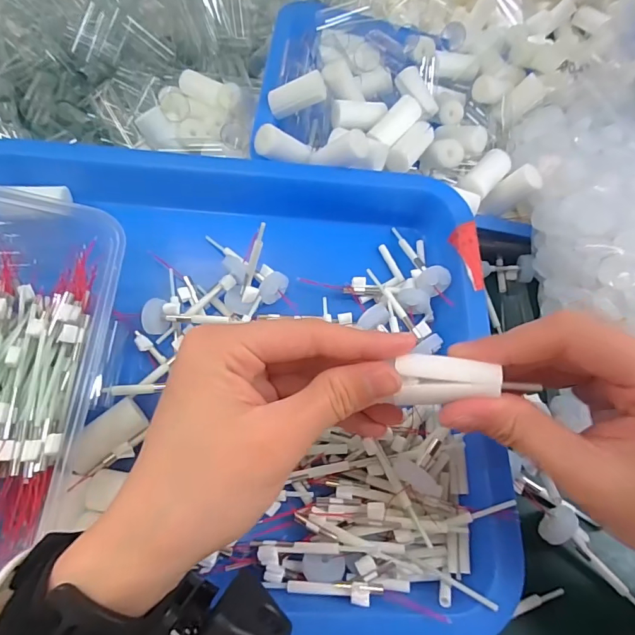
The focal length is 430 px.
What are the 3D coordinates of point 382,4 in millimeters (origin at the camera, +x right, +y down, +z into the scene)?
(72, -349, 481)

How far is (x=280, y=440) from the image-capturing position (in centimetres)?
15.2

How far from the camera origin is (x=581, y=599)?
0.717 feet

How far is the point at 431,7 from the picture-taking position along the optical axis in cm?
47.9

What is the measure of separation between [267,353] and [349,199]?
176 mm

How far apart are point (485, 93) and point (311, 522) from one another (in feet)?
1.153

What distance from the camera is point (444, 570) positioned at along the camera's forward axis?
8.45 inches

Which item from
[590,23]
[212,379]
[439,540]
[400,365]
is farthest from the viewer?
[590,23]

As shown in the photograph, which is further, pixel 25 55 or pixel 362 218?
pixel 25 55

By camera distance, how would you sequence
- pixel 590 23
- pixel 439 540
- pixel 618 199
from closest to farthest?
1. pixel 439 540
2. pixel 618 199
3. pixel 590 23

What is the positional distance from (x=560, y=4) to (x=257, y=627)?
65.8 centimetres

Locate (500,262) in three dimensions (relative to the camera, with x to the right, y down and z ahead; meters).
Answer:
(0.144, -0.043, 0.340)

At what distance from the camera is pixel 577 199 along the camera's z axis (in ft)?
0.913

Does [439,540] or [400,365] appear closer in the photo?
[400,365]

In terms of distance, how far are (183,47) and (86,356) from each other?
33.5cm

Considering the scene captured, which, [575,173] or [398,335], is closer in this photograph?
[398,335]

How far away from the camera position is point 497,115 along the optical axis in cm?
35.8

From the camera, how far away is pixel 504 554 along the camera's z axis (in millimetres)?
202

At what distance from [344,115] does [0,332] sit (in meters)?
0.257

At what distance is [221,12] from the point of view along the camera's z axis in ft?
1.342

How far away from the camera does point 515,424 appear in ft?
0.529

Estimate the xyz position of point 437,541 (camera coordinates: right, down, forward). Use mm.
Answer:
(61, 114, 221)

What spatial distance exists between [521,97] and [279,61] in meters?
0.204
